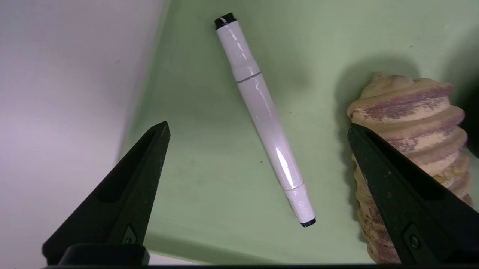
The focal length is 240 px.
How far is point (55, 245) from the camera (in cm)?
6.1
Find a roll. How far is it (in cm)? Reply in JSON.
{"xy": [411, 123], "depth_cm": 13.3}
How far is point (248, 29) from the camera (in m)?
0.149
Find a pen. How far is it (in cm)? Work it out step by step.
Location: (262, 111)
Edge pixels: (222, 16), (311, 224)
Size in pixels = √((311 − 222)² + (224 − 16)²) = 226 px
Actual size ≈ 15.2 cm
Depth = focal length × actual size / size in pixels = 240 × 15.2 / 226 = 16.1 cm
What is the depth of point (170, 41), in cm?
14.6
